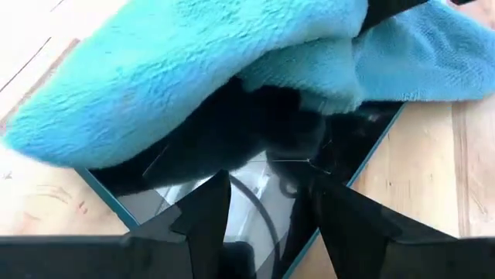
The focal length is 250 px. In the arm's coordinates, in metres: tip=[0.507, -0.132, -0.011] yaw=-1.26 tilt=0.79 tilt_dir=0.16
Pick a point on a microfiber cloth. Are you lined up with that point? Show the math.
Microfiber cloth: pixel (138, 76)
Spot straight below the gripper: (267, 192)
Error right in the picture ≈ -0.053 m
Error up in the picture ≈ 0.028 m
Picture right, in the arm's axes = (cos(yaw), sin(yaw)) = (cos(-1.26), sin(-1.26)) = (0.306, -0.952)
Picture up, in the arm's axes = (-sin(yaw), cos(yaw)) = (0.952, 0.306)
Move = error right × picture right + error up × picture up = -0.053 × (0.306, -0.952) + 0.028 × (0.952, 0.306) = (0.010, 0.059) m
Target = tip + move = (0.507, -0.132) + (0.010, 0.059) = (0.517, -0.073) m
Distance to move = √(0.010² + 0.059²) = 0.060 m
Lined up (within 0.02 m)? 0.060 ≥ 0.02, so no
